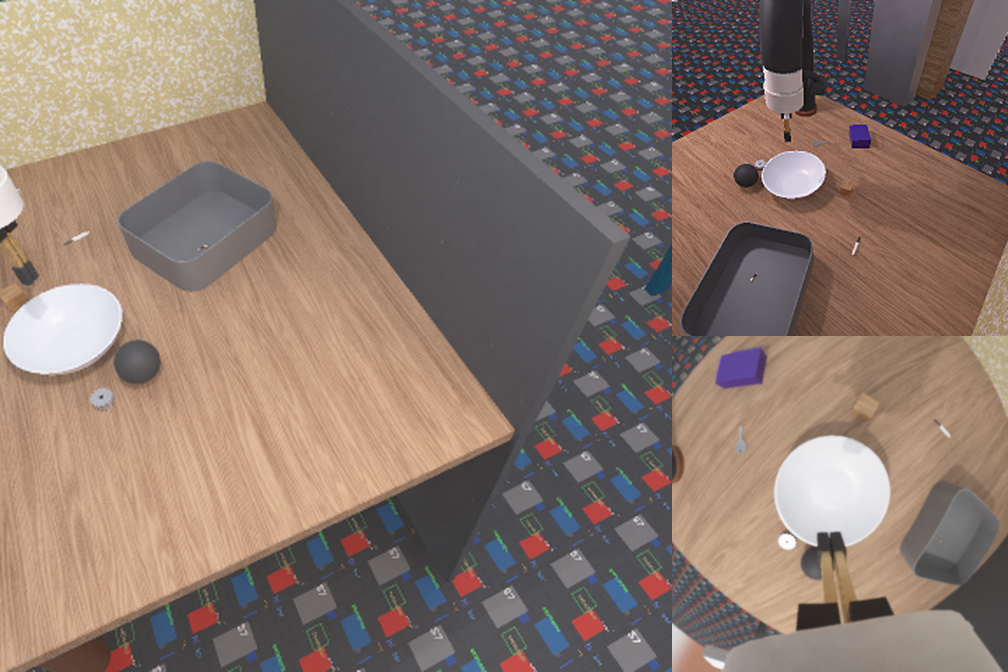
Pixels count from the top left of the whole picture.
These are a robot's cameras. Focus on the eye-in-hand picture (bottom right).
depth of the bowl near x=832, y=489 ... 29.3 cm
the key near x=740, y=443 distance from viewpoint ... 25.0 cm
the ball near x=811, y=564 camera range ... 27.2 cm
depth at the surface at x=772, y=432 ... 25.6 cm
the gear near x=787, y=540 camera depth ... 30.4 cm
